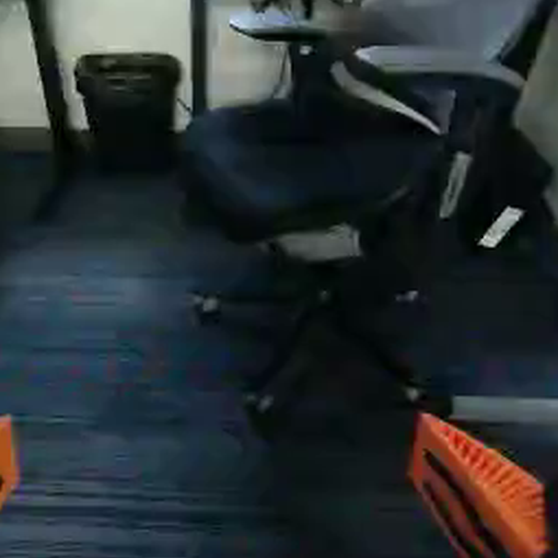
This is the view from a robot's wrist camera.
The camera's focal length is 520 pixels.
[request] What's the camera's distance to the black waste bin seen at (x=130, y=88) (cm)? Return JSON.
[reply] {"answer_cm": 184.5}
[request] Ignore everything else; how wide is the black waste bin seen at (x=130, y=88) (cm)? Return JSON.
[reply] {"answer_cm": 32.3}
